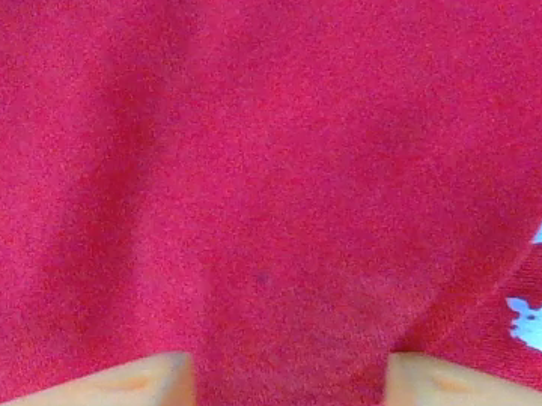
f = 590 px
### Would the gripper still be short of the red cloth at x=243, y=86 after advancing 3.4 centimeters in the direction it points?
no

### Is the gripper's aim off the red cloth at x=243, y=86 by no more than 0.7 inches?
no

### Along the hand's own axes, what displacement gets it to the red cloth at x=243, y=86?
0.7 centimeters to the left; 3.8 centimeters up; 1.7 centimeters forward

